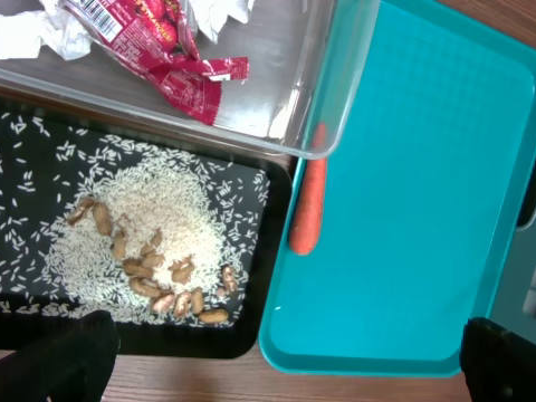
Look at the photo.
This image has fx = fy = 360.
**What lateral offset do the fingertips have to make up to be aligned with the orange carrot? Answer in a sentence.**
Seen from the wrist camera, the orange carrot is offset from the fingertips by 0.015 metres right.

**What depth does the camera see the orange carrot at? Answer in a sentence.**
The estimated depth of the orange carrot from the camera is 0.352 metres.

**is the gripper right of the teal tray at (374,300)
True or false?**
False

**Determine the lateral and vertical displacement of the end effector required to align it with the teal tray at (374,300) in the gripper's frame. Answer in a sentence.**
The alignment correction needed for the teal tray at (374,300) in gripper coordinates is 0.098 metres right and 0.215 metres down.

